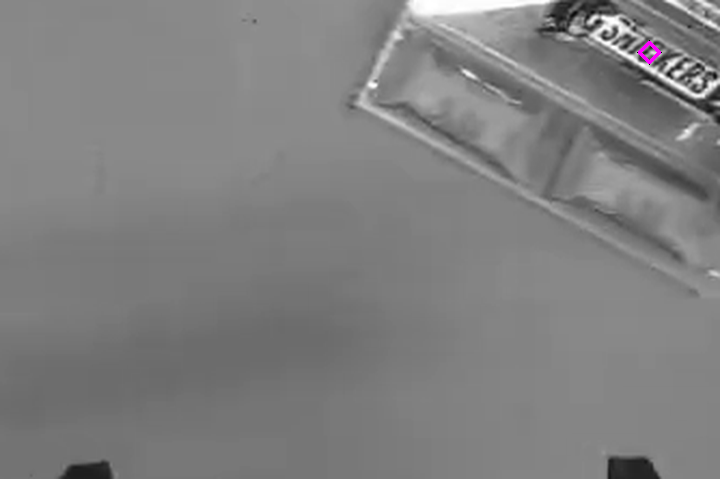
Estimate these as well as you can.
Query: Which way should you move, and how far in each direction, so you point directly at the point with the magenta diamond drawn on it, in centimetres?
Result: 15.8 to the right, then 8.5 up
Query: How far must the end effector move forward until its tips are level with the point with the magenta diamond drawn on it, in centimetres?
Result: 39.3
